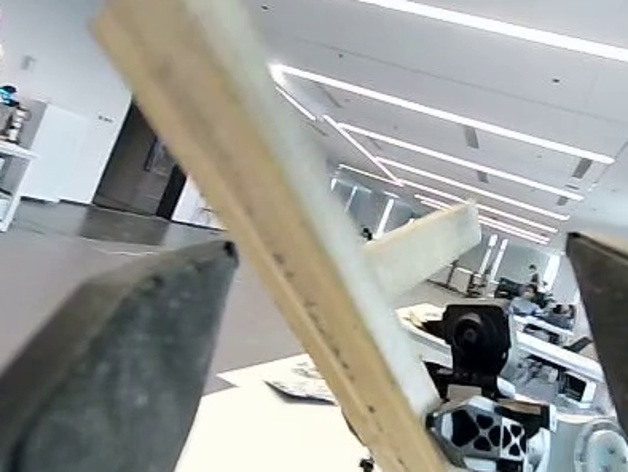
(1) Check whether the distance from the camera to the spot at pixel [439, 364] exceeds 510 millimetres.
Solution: no
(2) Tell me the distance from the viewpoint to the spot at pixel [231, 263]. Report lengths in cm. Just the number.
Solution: 9.5
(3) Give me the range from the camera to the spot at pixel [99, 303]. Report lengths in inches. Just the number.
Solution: 2.6
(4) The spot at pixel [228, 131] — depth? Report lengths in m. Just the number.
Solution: 0.155
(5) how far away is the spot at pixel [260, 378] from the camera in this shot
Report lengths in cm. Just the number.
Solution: 92.3
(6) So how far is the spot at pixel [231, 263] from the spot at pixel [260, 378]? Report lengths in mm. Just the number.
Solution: 872
